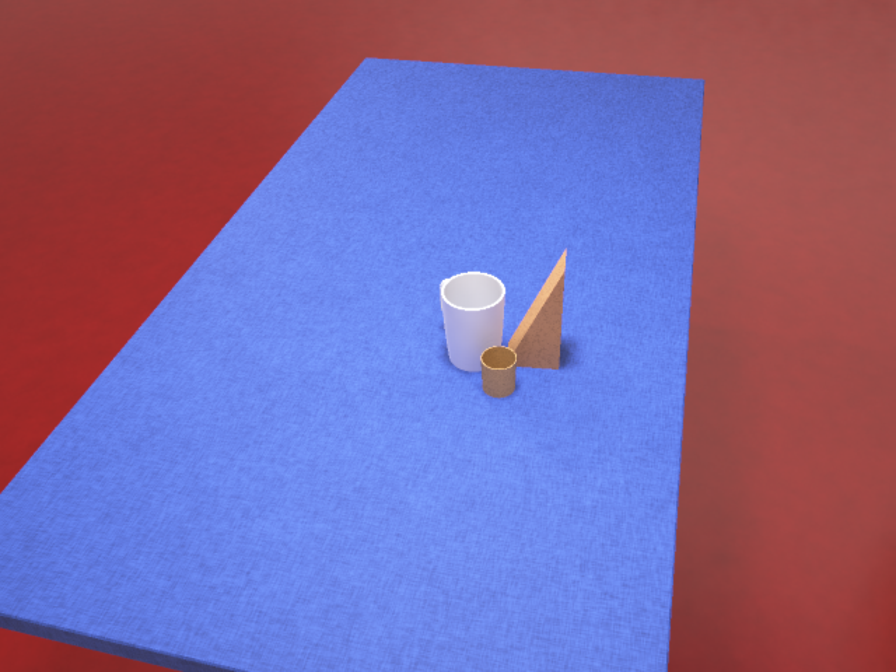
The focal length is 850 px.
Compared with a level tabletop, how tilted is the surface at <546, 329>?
around 90 deg
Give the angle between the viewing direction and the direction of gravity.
around 50 deg
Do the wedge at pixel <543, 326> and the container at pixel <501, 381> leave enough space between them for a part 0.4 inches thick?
yes
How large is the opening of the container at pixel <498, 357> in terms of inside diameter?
around 1.6 inches
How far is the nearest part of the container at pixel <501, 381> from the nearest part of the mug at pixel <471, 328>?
around 0.4 inches
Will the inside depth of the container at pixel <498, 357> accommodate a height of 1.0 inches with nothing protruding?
yes
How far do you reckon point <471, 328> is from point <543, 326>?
around 3.5 inches
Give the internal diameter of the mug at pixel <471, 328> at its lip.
around 2.8 inches
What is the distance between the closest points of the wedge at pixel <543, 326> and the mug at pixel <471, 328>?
around 0.3 inches
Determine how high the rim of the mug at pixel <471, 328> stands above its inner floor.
around 3.9 inches
